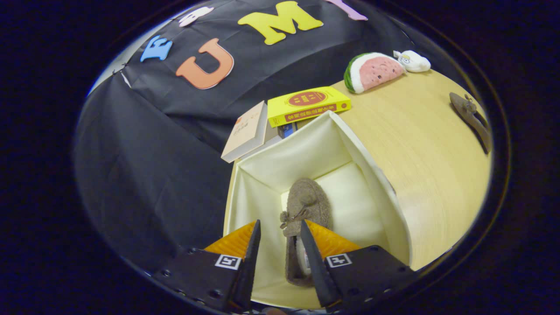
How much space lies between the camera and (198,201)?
2.339 ft

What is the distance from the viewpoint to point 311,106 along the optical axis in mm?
386

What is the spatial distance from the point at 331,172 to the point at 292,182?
9.1cm

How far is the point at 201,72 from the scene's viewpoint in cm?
51.5

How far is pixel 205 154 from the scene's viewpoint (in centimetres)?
81.7

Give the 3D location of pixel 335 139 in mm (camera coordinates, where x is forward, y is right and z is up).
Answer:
(219, 85, 38)

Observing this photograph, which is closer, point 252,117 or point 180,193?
point 252,117

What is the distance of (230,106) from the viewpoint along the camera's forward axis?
713 millimetres

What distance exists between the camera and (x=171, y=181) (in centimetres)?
60.7

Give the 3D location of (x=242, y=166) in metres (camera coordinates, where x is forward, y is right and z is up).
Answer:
(0.255, -0.077, -0.013)

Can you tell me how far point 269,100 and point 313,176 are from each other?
1.265 feet

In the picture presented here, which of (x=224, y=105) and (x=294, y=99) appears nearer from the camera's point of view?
(x=294, y=99)

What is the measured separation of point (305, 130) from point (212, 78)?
2.341ft

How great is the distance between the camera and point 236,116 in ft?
2.51

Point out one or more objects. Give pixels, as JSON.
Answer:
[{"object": "wooden table", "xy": [428, 166]}, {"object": "open storage box", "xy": [350, 144]}]

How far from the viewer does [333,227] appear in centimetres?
23.5

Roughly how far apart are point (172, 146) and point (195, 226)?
1.912ft

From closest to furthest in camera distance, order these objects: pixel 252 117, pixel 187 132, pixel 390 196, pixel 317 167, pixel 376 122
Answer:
pixel 390 196 → pixel 317 167 → pixel 376 122 → pixel 252 117 → pixel 187 132
